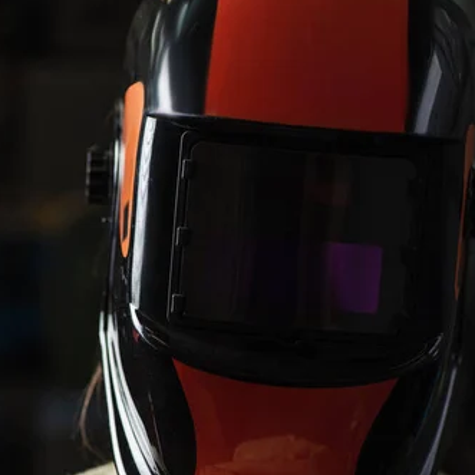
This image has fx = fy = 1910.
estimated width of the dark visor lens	113 mm
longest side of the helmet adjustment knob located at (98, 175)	32 mm
